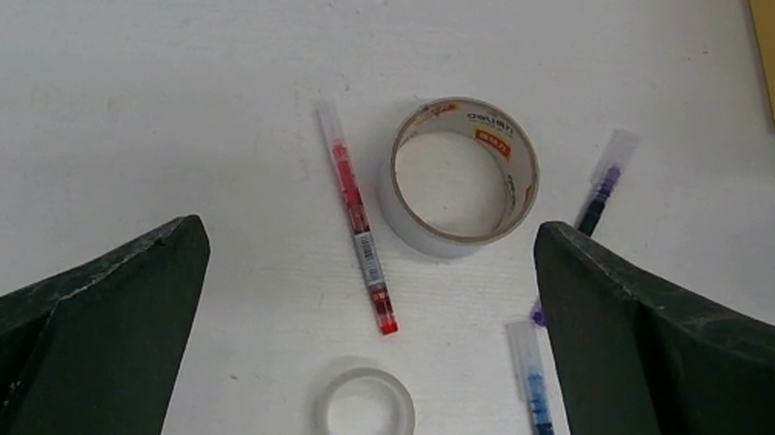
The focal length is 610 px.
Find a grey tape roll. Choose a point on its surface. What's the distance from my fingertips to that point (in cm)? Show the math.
Where the fingertips would meet: at (368, 233), depth ~ 14.9 cm
Grey tape roll: at (468, 117), depth ~ 35.4 cm
Ahead = object depth - fingertip depth = 35.4 - 14.9 = 20.5 cm
Right of the fingertips ~ 5.1 cm
Down from the fingertips ~ -4.5 cm
Distance = sqrt(ahead**2 + right**2 + down**2) = sqrt(20.5**2 + 5.1**2 + (-4.5)**2) = 21.6 cm
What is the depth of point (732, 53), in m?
0.43
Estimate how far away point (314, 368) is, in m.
0.33
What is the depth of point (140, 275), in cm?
11.2
